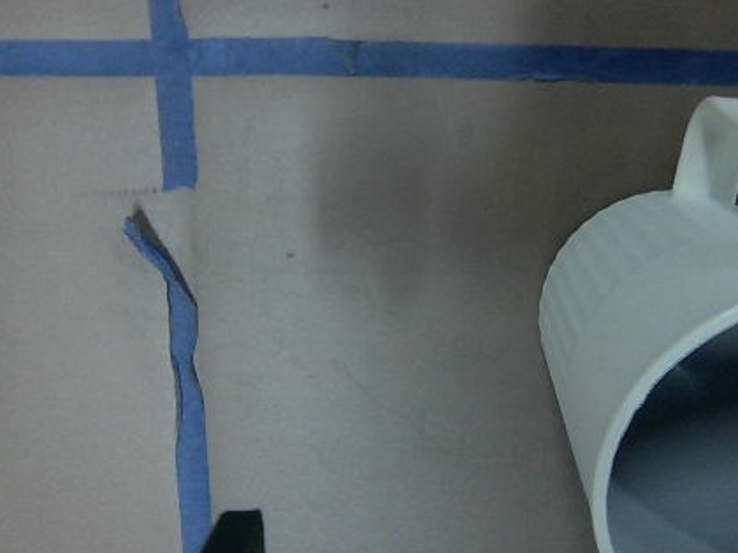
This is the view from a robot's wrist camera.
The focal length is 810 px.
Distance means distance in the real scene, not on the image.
The Euclidean distance from pixel (116, 504) to pixel (575, 538) measures 15.1 centimetres.
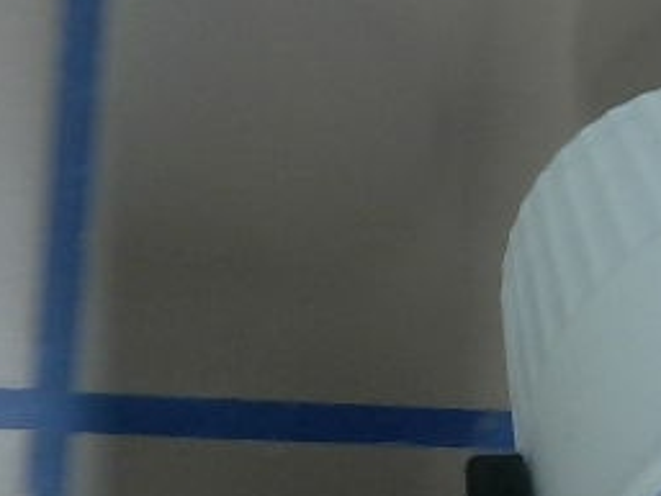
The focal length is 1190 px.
The Euclidean distance from pixel (564, 219) to pixel (466, 47) measures 10.4 centimetres.
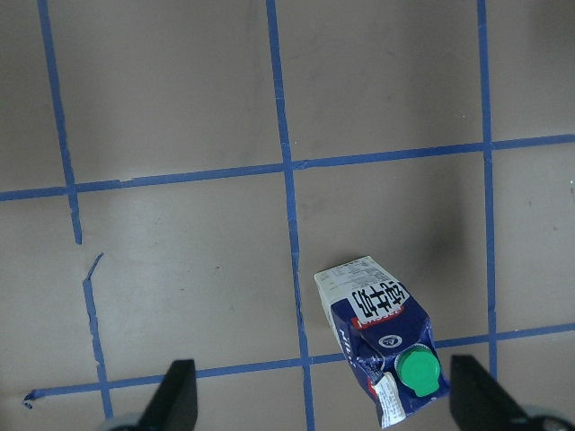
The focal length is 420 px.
The Euclidean distance from pixel (455, 162) to pixel (246, 224) measures 25.6 centimetres.
